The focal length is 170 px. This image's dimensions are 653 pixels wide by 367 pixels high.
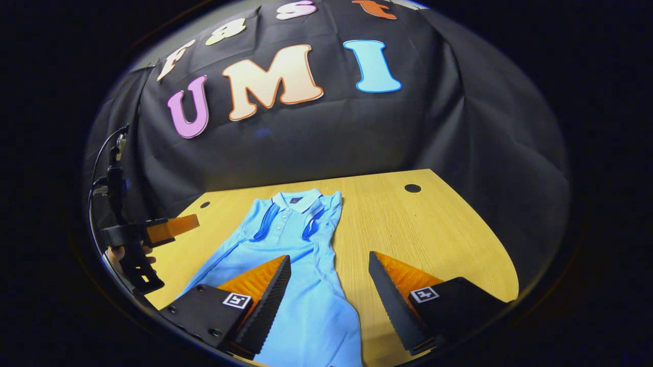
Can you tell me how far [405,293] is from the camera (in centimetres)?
7.0

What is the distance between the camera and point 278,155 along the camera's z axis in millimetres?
568

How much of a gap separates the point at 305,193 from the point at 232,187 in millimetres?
368

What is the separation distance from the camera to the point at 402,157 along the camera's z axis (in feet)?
1.908

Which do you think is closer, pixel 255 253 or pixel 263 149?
pixel 255 253

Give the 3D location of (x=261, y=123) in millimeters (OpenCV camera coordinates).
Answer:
(-229, -256, 503)

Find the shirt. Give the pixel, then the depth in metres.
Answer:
[285, 250], 0.311 metres

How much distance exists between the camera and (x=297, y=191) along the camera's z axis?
1.815ft

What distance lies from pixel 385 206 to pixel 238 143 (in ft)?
1.858

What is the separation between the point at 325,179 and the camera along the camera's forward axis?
24.25 inches

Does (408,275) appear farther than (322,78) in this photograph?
No

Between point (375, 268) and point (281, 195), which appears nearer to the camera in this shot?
point (375, 268)

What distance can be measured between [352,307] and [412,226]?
0.232 m

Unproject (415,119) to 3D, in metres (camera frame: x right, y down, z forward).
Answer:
(0.333, -0.294, 0.502)

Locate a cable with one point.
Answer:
(96, 164)

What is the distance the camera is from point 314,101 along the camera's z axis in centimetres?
47.3

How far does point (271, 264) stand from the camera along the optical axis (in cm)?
11.6

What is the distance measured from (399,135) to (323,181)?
346mm

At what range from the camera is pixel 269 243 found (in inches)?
13.09
